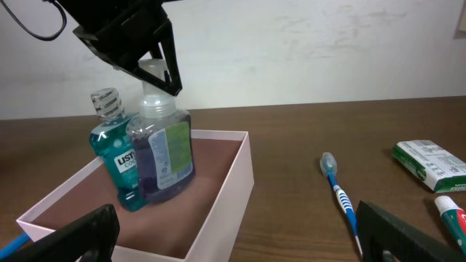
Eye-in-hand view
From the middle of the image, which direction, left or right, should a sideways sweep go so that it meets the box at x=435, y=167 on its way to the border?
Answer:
right
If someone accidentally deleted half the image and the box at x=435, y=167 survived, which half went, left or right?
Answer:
left
